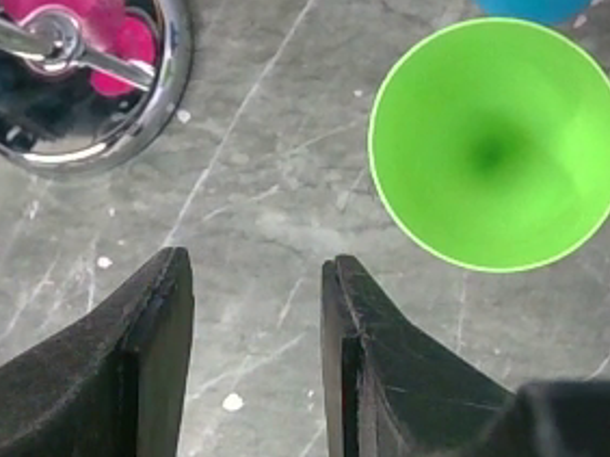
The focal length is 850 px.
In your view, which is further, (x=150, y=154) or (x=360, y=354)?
(x=150, y=154)

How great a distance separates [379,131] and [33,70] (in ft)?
0.814

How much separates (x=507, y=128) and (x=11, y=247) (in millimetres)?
292

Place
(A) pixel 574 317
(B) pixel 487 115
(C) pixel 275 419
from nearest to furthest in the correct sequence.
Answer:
(B) pixel 487 115, (A) pixel 574 317, (C) pixel 275 419

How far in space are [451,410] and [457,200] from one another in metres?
0.273

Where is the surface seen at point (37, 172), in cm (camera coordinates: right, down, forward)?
(-15.3, -3.2, 48.3)

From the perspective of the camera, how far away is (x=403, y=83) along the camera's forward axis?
0.963 ft

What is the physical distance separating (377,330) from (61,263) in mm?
410

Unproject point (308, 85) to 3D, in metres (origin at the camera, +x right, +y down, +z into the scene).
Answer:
(0.002, -0.077, 0.455)

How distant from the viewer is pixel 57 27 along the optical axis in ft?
1.472

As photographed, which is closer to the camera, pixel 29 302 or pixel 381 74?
pixel 381 74

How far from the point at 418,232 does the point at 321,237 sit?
173 millimetres

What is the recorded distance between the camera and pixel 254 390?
0.471m

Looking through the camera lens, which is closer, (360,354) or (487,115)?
(360,354)

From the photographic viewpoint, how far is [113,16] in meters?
0.452

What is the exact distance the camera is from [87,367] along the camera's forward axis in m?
0.093

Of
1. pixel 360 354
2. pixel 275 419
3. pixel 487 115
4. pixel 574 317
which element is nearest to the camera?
pixel 360 354

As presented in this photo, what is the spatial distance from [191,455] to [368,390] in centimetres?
41.2

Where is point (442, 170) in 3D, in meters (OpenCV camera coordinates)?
(0.057, -0.024, 0.353)

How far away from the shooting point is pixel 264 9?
45.7 cm

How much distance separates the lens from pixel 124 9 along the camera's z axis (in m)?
0.451

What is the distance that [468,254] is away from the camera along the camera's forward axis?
29.2cm

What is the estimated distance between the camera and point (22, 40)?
38.0cm
